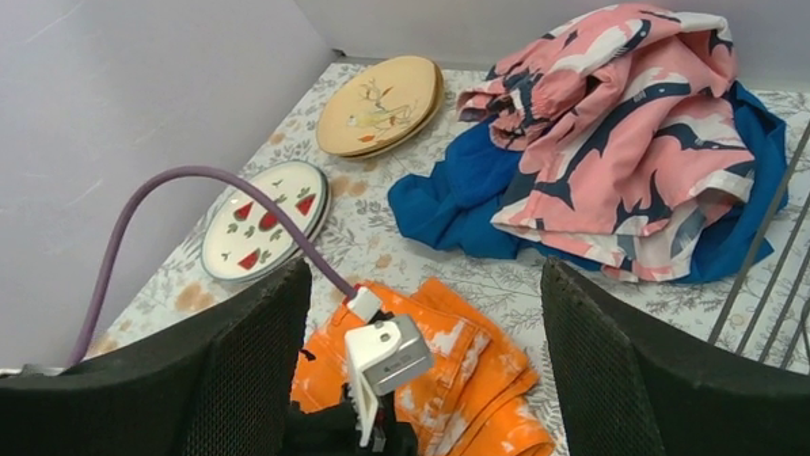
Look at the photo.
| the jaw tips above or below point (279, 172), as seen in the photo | Below. |
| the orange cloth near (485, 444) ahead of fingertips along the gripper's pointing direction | 4.0cm. |
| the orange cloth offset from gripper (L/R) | Right by 4.5cm. |
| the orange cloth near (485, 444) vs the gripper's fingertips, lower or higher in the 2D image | Lower. |
